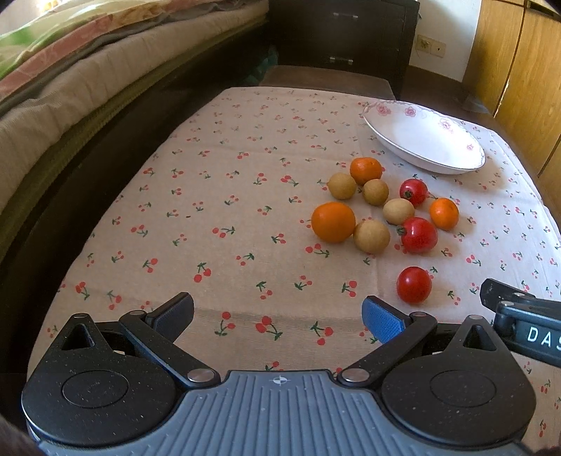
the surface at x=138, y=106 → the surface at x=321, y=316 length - 33.7 cm
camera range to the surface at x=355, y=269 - 20.6 cm
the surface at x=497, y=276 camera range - 19.6 cm
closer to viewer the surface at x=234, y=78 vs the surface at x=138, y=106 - The surface at x=138, y=106
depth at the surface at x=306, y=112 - 38.3 cm
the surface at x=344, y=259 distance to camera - 21.2 cm
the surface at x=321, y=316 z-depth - 18.1 cm
